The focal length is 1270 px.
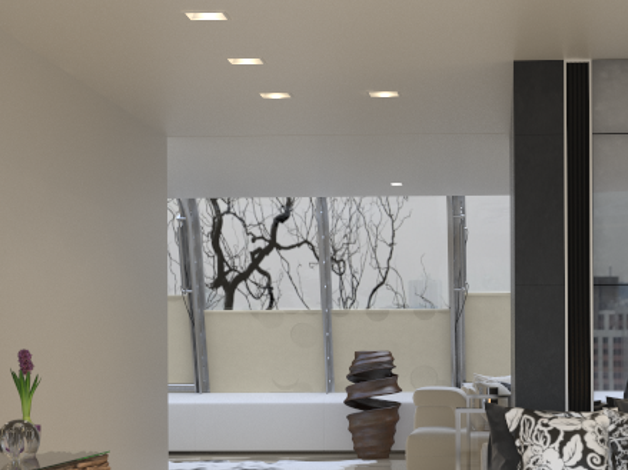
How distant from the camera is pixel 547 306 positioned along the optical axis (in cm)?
725

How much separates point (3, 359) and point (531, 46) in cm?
330

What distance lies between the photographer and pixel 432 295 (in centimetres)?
1515

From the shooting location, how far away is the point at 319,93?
8.44 meters

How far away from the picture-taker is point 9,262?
6.94m

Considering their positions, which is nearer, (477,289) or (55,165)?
(55,165)

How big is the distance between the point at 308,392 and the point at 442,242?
2492mm

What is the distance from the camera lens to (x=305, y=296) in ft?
50.4

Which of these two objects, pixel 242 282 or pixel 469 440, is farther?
pixel 242 282

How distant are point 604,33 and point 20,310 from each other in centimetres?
348

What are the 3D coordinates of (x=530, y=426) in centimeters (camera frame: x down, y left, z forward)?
(100, -113, 651)

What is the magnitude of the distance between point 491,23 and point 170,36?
1.72 m

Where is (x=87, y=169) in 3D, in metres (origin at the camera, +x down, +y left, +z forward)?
(-0.40, 1.41, 8.27)

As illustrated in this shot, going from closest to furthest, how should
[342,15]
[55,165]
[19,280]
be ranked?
[342,15], [19,280], [55,165]

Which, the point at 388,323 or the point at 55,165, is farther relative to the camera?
the point at 388,323

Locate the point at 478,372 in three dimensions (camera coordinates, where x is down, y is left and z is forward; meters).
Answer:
(1.66, -1.99, 15.20)

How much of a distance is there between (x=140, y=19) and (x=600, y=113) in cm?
262

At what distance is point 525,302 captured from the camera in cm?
727

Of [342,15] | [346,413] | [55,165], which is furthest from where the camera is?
[346,413]

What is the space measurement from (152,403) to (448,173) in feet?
12.9

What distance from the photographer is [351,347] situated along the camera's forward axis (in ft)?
50.4

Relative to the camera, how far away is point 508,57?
735 centimetres

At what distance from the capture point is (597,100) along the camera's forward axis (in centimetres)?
732
